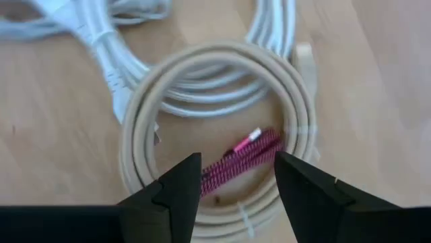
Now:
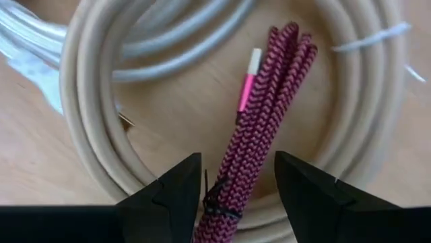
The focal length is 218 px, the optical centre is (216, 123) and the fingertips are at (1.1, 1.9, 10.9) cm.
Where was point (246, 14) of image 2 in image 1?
[251, 105]
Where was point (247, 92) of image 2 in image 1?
[243, 144]
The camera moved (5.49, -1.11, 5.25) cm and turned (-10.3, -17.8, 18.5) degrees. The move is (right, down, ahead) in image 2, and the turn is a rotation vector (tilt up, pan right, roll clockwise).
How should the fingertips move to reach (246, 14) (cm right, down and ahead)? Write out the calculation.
Same point in image 1: (251, 105)
Lens distortion: small
With the camera's turn undone = (251, 105) rotated by (10.3, 17.8, -18.5) degrees = (313, 37)
Parallax in x = 313 − 246 = 67 px
Pixels from centre = 313 − 216 = 97 px
Depth = (focal length × move right − pixels from centre × move ahead) ÷ parallax = (218 × 5.49 − 97 × 5.25) ÷ 67 = (1196.82 − 509.25) ÷ 67 = 687.57 ÷ 67 = 10.3 cm
Right of the camera = (x − centre x) × depth ÷ focal length = (246 − 216) × 10.3 ÷ 218 = 1.4 cm
Down from the camera = (y − centre y) × depth ÷ focal length = (14 − 123) × 10.3 ÷ 218 = -5.2 cm
Offset = (right, down, depth) − fingertips = (1.4, -5.2, 10.3) − (1.1, 1.9, 10.9) = (0.3, -7.1, -0.6) cm
Would closing now pinch that exact spot? no
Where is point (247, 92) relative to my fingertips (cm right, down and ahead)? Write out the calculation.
Same point in image 1: (243, 144)
Lens distortion: small
With the camera's turn undone = (243, 144) rotated by (10.3, 17.8, -18.5) degrees = (315, 83)
Parallax in x = 315 − 247 = 68 px
Pixels from centre = 315 − 216 = 99 px
Depth = (focal length × move right − pixels from centre × move ahead) ÷ parallax = (218 × 5.49 − 99 × 5.25) ÷ 68 = (1196.82 − 519.75) ÷ 68 = 677.07 ÷ 68 = 10.0 cm
Right of the camera = (x − centre x) × depth ÷ focal length = (247 − 216) × 10.0 ÷ 218 = 1.4 cm
Down from the camera = (y − centre y) × depth ÷ focal length = (92 − 123) × 10.0 ÷ 218 = -1.4 cm
Offset = (right, down, depth) − fingertips = (1.4, -1.4, 10.0) − (1.1, 1.9, 10.9) = (0.3, -3.3, -0.9) cm
Would closing now pinch that exact spot? no
